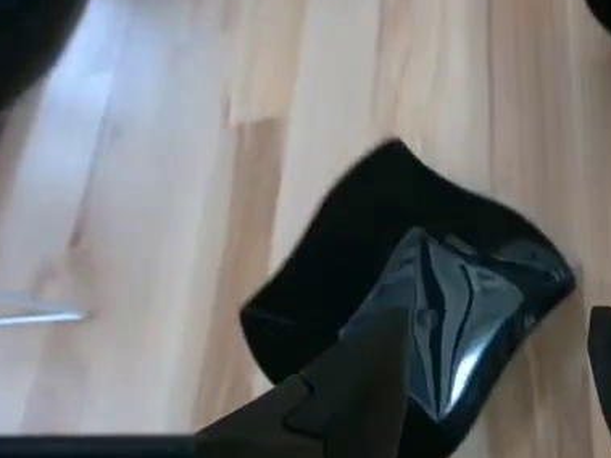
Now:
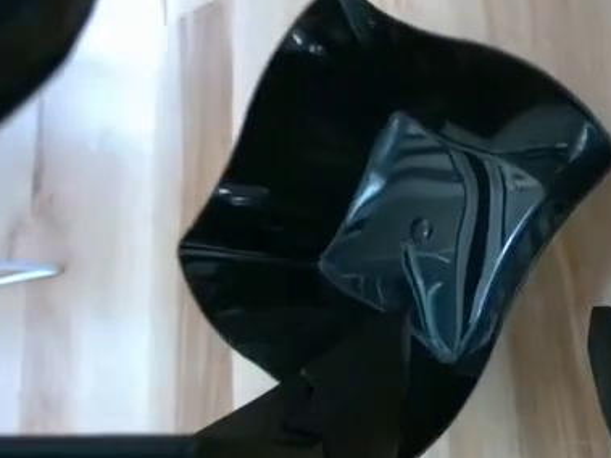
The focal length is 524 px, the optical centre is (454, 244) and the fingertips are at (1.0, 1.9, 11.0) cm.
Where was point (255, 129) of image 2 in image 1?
[319, 234]
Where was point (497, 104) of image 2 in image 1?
[492, 232]
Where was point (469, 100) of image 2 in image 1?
[473, 227]
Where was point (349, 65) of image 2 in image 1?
[391, 194]
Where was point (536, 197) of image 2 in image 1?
[516, 299]
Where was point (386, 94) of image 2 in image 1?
[411, 214]
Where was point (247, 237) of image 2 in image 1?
[291, 306]
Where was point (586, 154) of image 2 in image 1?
[556, 278]
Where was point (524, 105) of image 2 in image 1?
[512, 236]
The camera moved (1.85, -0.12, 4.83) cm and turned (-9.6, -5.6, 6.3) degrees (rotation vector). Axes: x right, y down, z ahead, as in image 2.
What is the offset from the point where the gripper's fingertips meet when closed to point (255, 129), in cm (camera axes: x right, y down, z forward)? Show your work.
Match in image 1: (319, 234)
Lens distortion: small
Corrected for the turn = (319, 234) rotated by (9.6, 5.6, -6.3) degrees = (366, 158)
Disparity in x = 366 − 255 = 111 px
Pixels from centre = 366 − 454 = -88 px
Depth = (focal length × move right − pixels from centre × move ahead) ÷ disparity = (524 × 1.85 − (-88) × 4.83) ÷ 111 = (969.4 − (-425.04)) ÷ 111 = 1394.44 ÷ 111 = 12.6 cm
Right of the camera = (x − centre x) × depth ÷ focal length = (255 − 454) × 12.6 ÷ 524 = -4.8 cm
Down from the camera = (y − centre y) × depth ÷ focal length = (129 − 244) × 12.6 ÷ 524 = -2.8 cm
Offset = (right, down, depth) − fingertips = (-4.8, -2.8, 12.6) − (1.0, 1.9, 11.0) = (-5.8, -4.7, 1.6) cm
Between the fingers? no
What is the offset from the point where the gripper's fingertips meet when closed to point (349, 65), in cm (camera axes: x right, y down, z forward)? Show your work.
Match in image 1: (391, 194)
Lens distortion: small
Corrected for the turn = (391, 194) rotated by (9.6, 5.6, -6.3) degrees = (431, 109)
Disparity in x = 431 − 349 = 82 px
Pixels from centre = 431 − 454 = -23 px
Depth = (focal length × move right − pixels from centre × move ahead) ÷ disparity = (524 × 1.85 − (-23) × 4.83) ÷ 82 = (969.4 − (-111.09)) ÷ 82 = 1080.49 ÷ 82 = 13.2 cm
Right of the camera = (x − centre x) × depth ÷ focal length = (349 − 454) × 13.2 ÷ 524 = -2.6 cm
Down from the camera = (y − centre y) × depth ÷ focal length = (65 − 244) × 13.2 ÷ 524 = -4.5 cm
Offset = (right, down, depth) − fingertips = (-2.6, -4.5, 13.2) − (1.0, 1.9, 11.0) = (-3.6, -6.4, 2.2) cm
Between the fingers? no
